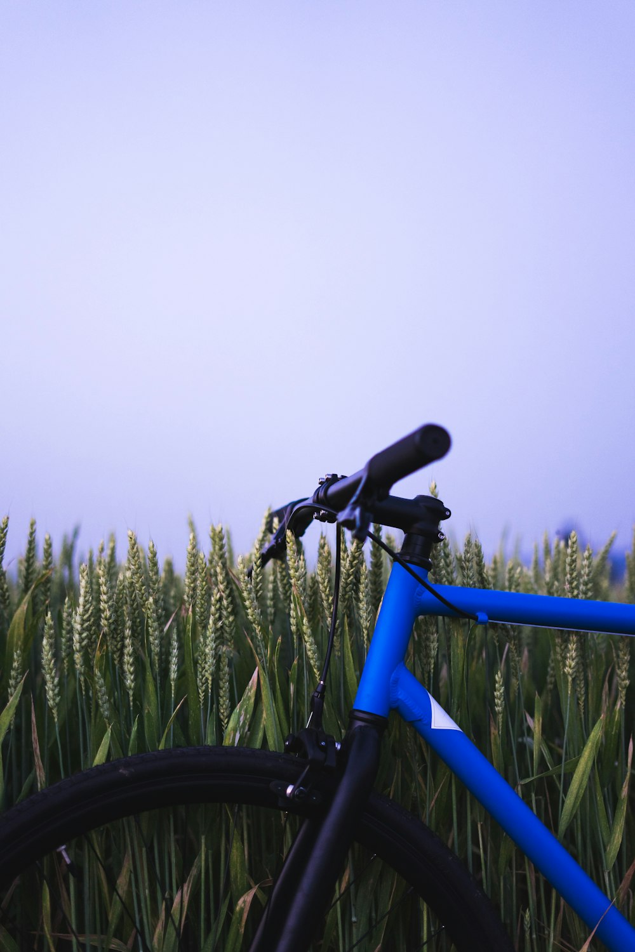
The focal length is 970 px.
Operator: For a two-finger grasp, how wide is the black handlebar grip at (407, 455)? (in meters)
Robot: 0.030 m.
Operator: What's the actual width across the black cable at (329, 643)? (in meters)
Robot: 0.006 m.
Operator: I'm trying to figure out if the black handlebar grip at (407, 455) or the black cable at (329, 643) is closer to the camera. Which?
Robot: The black handlebar grip.
